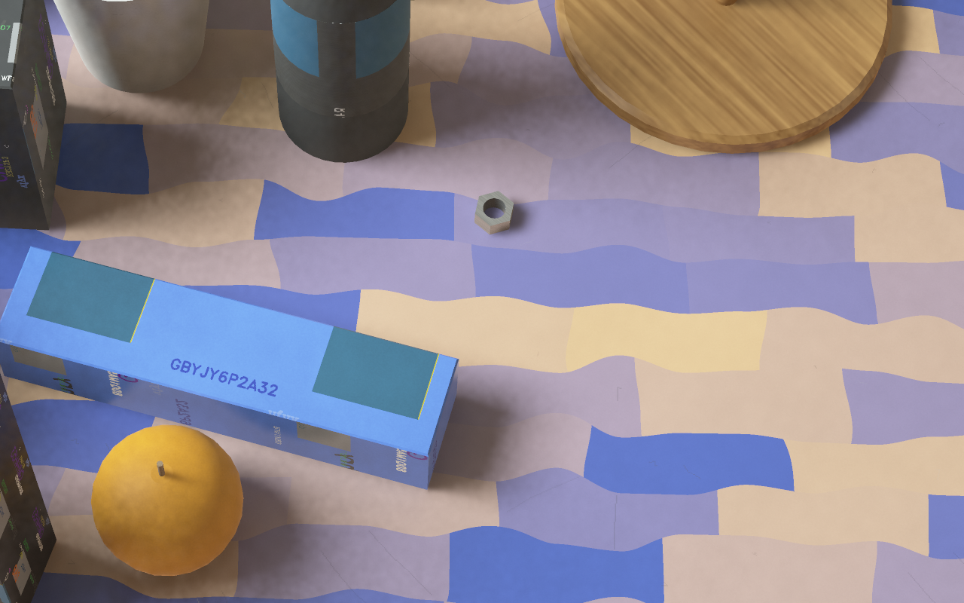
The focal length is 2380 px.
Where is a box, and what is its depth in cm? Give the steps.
Pixel: (228, 367)
Opposite edges: (208, 431), (243, 302)
Size in pixels = sqrt((243 - 208)**2 + (431 - 302)**2) = 134 px
Real size ~ 5.7 cm
Distance = focal length * real size / size in pixels = 2380 * 5.7 / 134 = 101.2 cm
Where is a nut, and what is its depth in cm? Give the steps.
Pixel: (496, 203)
Opposite edges: (489, 234), (498, 192)
Size in pixels = sqrt((498 - 489)**2 + (234 - 192)**2) = 43 px
Real size ~ 2.0 cm
Distance = focal length * real size / size in pixels = 2380 * 2.0 / 43 = 110.7 cm
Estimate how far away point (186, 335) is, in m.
1.004
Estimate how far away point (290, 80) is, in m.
1.042
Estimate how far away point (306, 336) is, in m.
1.006
